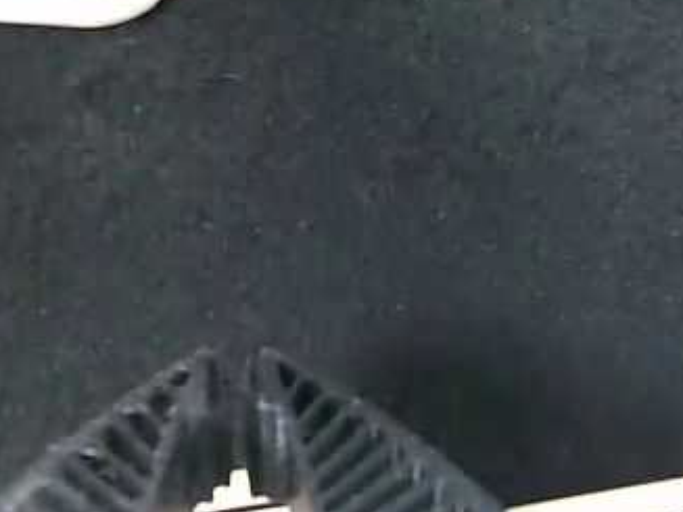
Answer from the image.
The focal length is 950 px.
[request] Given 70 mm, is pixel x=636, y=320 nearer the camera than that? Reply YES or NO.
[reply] NO
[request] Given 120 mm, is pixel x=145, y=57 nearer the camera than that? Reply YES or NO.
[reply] NO
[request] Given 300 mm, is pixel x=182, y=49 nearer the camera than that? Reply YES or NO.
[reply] YES
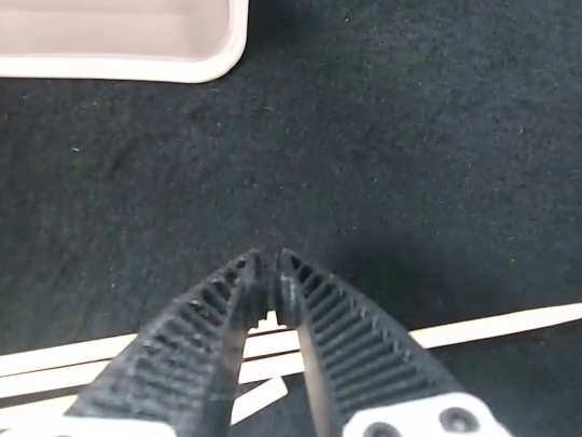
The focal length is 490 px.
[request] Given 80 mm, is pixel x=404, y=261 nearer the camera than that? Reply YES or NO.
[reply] NO
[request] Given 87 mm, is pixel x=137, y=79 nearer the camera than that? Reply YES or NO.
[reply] NO
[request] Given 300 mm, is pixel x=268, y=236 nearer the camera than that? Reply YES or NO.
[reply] YES
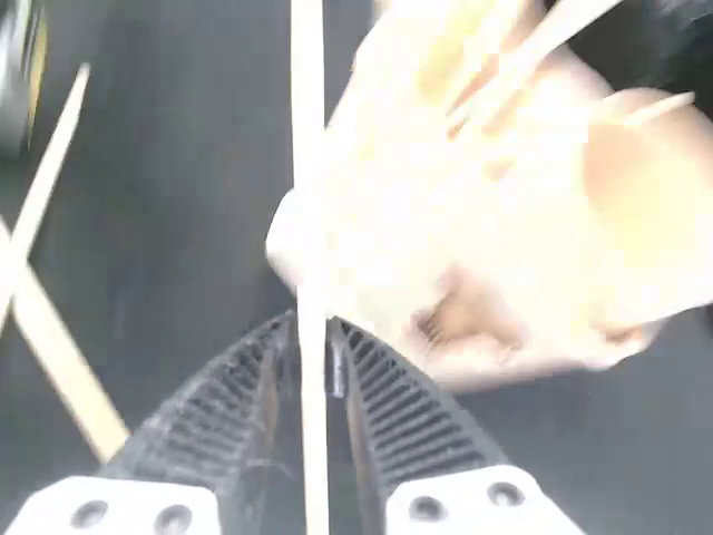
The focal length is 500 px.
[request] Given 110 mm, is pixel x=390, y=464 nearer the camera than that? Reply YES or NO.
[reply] YES
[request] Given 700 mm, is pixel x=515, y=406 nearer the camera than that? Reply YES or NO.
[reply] YES
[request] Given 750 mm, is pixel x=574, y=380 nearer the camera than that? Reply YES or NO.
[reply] YES
